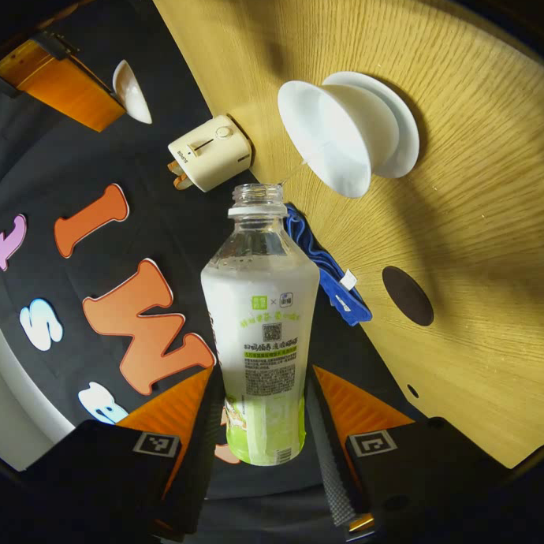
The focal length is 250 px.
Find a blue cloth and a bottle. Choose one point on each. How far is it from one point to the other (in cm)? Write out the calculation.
Blue cloth: at (346, 300), depth ≈ 47.6 cm
Bottle: at (258, 274), depth ≈ 9.8 cm
Gap in the image plane ≈ 18.8 cm
Depth gap = 47.6 - 9.8 = 37.8 cm
Straight-line distance = √(gap in the image plane² + depth gap²) = √(18.8² + 37.8²) = 42.2 cm
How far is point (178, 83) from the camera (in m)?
0.497
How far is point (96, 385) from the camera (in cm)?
62.6
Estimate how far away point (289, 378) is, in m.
0.111
